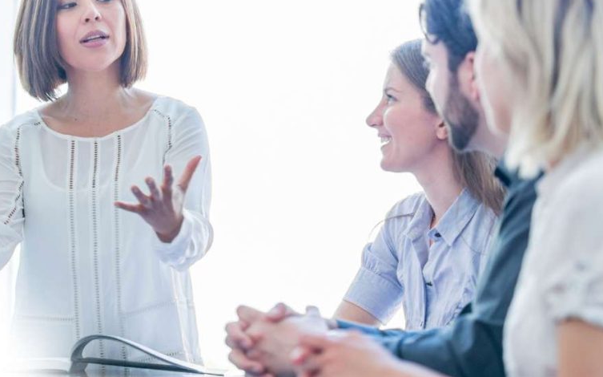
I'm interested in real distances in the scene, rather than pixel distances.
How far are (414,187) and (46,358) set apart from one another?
1.63m

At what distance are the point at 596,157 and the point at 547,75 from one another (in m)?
0.10

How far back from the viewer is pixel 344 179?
355cm

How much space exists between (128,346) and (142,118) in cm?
57

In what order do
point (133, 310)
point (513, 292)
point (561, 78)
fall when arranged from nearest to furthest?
point (561, 78) → point (513, 292) → point (133, 310)

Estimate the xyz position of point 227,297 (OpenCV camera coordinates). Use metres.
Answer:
(-0.26, 0.39, 3.64)

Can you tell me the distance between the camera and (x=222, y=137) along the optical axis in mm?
3644

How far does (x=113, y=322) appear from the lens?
7.34 ft

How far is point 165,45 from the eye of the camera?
12.0ft

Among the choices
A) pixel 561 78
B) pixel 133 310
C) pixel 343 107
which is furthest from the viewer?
pixel 343 107

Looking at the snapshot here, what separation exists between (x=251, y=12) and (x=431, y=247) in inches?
65.7

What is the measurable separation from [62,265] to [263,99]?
151cm

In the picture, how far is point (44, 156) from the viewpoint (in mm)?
2338

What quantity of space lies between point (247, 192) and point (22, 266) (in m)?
1.43

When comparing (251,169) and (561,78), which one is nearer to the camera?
(561,78)

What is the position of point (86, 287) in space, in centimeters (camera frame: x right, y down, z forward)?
(-48, 22, 225)

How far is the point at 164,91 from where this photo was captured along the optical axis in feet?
11.9

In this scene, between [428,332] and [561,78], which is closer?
[561,78]

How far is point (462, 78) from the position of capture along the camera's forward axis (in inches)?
61.0

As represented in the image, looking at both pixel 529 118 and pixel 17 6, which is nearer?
pixel 529 118

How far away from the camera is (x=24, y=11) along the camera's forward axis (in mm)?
2420

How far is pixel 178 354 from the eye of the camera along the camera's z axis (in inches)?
87.9

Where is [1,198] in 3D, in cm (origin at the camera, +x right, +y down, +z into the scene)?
(-67, 2, 226)
